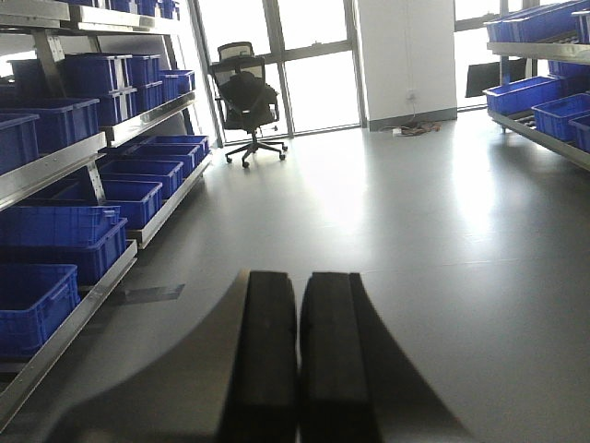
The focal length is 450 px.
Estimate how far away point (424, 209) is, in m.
2.64
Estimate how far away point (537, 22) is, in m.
3.01
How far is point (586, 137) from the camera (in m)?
2.35
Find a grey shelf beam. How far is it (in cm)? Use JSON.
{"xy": [31, 177], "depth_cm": 154.4}
